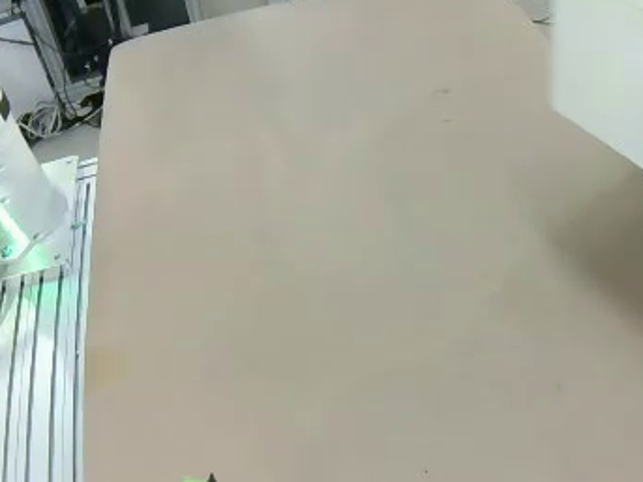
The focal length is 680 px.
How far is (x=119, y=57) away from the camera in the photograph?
0.971 meters

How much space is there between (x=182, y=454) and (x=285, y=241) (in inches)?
9.36

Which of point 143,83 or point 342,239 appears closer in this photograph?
point 342,239

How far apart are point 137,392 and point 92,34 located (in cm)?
233.9

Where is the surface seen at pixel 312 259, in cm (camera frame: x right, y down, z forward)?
(-0.9, 1.8, 63.8)

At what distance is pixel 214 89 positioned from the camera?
0.866 metres

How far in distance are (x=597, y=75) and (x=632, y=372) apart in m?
0.242

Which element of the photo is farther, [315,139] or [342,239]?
[315,139]

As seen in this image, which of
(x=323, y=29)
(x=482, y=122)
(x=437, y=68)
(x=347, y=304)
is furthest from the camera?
(x=323, y=29)

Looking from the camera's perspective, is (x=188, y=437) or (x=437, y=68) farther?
(x=437, y=68)

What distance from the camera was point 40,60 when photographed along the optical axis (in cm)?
235.7

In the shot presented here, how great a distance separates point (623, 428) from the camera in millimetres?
476

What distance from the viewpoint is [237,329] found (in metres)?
0.595

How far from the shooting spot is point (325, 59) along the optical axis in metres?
0.876

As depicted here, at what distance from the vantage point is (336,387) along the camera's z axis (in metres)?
0.540

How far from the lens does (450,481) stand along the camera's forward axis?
18.50 inches

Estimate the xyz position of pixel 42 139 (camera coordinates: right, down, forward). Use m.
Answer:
(-1.078, -0.399, 2.432)

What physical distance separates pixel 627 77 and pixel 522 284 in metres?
0.216

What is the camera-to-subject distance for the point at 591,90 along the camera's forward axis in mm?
490

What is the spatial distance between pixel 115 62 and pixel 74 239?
27.2 cm

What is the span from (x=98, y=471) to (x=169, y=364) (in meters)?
0.115

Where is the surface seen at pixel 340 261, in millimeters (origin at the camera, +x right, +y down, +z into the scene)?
(18, 19, 631)

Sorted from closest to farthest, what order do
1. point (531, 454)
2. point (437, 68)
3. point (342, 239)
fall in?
1. point (531, 454)
2. point (342, 239)
3. point (437, 68)
